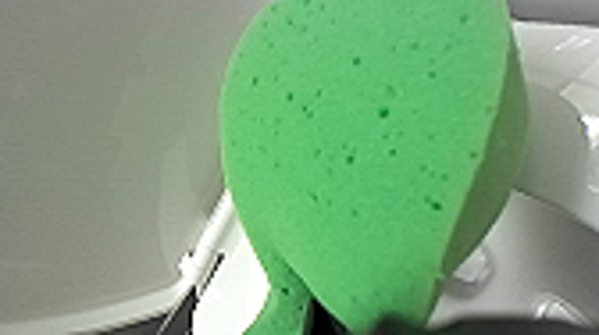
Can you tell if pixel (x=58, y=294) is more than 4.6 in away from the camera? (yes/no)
yes
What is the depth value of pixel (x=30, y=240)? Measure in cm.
about 22.2 cm
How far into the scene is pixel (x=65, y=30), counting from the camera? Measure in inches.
about 7.0 in
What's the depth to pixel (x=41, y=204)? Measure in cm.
about 21.5 cm
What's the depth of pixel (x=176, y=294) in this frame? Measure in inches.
about 11.7 in
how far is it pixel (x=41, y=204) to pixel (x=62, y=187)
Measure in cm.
about 1.9 cm
